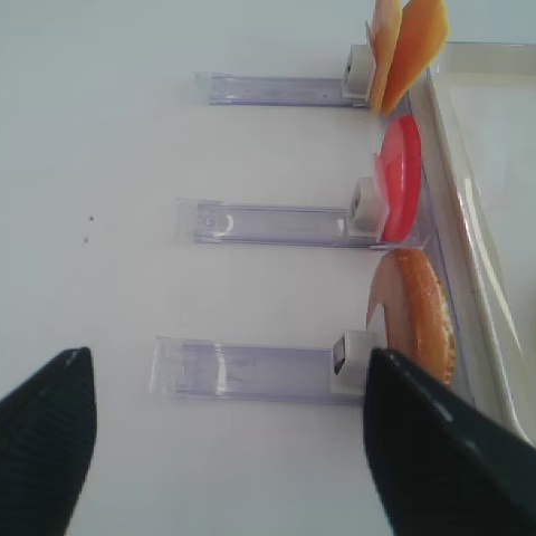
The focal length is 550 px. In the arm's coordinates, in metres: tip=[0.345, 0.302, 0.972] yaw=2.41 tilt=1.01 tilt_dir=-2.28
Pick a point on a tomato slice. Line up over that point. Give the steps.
Tomato slice: pixel (399, 156)
Spot straight below the gripper: (243, 531)
Offset right in the picture ≈ 0.102 m
Offset up in the picture ≈ 0.191 m
Picture right, in the arm's axes = (cos(yaw), sin(yaw)) = (cos(2.41), sin(2.41)) = (-0.744, 0.668)
Picture up, in the arm's axes = (-sin(yaw), cos(yaw)) = (-0.668, -0.744)
Move = offset right · picture right + offset up · picture up = 0.102 · (-0.744, 0.668) + 0.191 · (-0.668, -0.744) = (-0.203, -0.074) m
New position = tip + move = (0.345, 0.302) + (-0.203, -0.074) = (0.142, 0.228) m
Distance to move = √((-0.203)² + (-0.074)²) = 0.216 m
Already lined up (within 0.02 m)? 0.216 ≥ 0.02, so no
